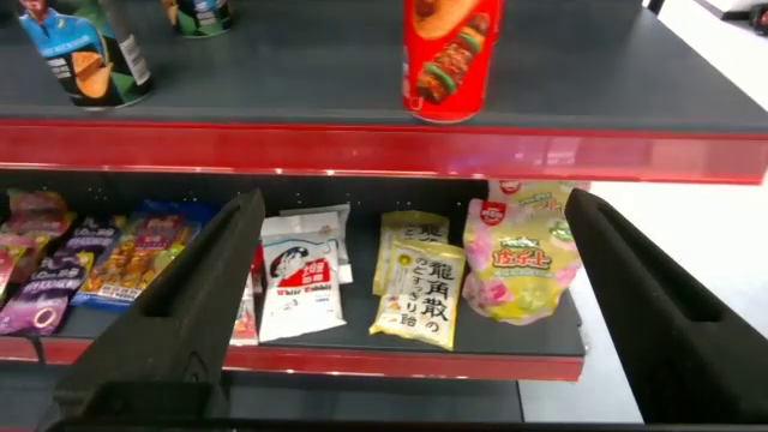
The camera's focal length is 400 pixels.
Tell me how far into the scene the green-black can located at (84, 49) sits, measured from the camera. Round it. 29 cm.
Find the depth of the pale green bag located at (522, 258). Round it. 56 cm.
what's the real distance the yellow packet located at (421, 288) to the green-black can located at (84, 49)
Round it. 51 cm.
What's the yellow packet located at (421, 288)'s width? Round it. 12 cm.
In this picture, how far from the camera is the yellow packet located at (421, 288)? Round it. 64 cm.
